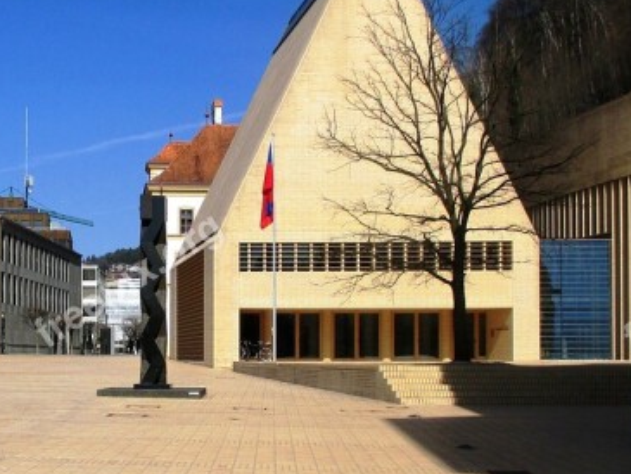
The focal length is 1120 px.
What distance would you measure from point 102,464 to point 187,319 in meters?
47.4

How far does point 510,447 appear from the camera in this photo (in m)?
14.5

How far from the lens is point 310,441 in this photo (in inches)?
581

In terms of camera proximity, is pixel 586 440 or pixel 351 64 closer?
pixel 586 440

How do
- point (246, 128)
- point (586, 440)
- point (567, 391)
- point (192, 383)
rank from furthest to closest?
point (246, 128)
point (192, 383)
point (567, 391)
point (586, 440)

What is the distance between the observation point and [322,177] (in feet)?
157

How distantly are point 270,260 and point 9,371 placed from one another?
465 inches

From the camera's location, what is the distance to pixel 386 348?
47.9 metres

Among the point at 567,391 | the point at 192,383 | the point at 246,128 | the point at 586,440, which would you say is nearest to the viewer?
the point at 586,440

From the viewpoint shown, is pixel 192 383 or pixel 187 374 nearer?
pixel 192 383

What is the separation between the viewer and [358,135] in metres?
47.3

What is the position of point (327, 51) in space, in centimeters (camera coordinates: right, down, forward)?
(44, -782, 4882)

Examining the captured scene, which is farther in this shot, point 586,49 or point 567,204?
point 586,49

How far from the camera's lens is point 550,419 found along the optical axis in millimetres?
19437

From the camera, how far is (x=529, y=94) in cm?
6196

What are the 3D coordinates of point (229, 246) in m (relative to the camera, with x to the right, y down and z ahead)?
(-3.62, 0.39, 47.02)

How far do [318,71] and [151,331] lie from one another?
25.2 metres

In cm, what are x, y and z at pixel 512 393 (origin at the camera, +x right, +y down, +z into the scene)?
(393, 316, 2294)

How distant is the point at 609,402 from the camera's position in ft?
77.5

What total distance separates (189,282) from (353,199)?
44.9 ft

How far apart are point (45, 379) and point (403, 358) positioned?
18022 mm

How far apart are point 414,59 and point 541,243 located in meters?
19.5

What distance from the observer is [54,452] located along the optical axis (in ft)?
42.4
